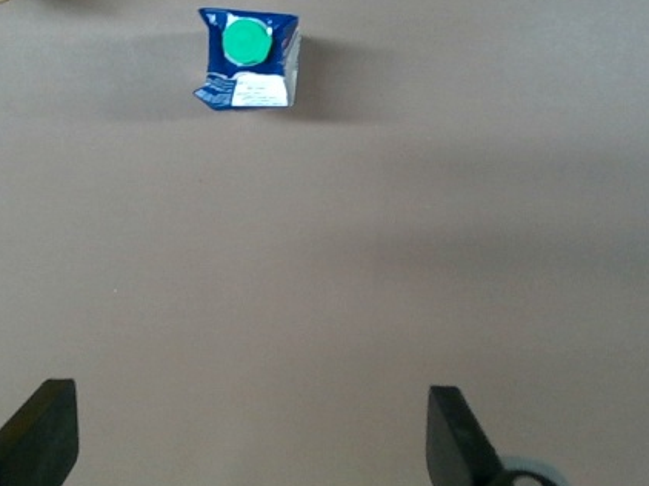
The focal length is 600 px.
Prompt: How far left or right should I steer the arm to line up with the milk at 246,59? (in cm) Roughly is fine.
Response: left: 2

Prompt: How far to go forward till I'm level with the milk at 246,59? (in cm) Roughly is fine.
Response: 26

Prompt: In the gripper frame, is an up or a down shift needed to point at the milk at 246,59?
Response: up

